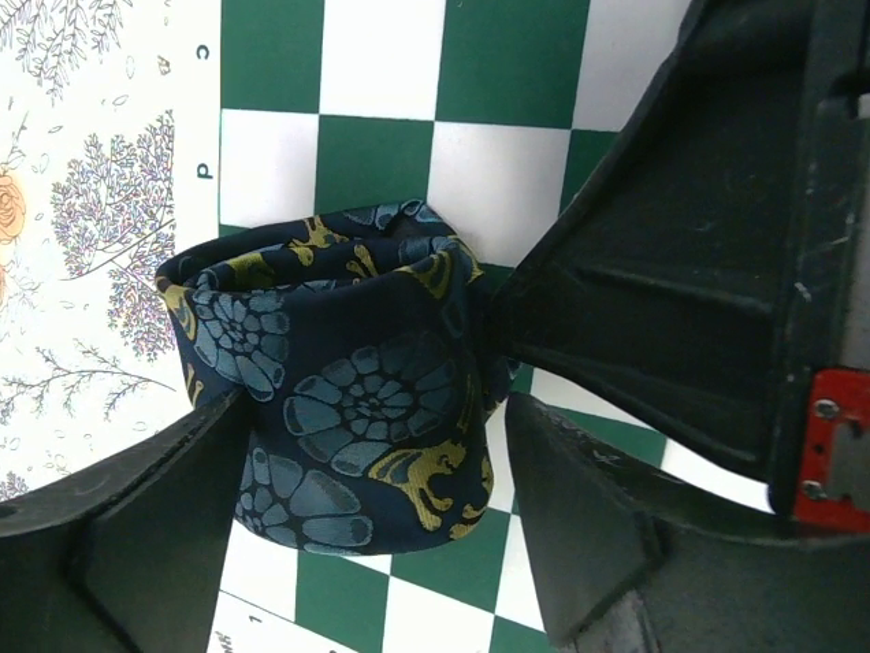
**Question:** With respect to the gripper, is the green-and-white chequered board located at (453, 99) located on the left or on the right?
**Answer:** Right

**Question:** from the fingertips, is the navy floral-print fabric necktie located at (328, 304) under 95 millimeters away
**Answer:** Yes

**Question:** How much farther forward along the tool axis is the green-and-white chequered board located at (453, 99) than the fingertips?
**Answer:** ~70 millimeters

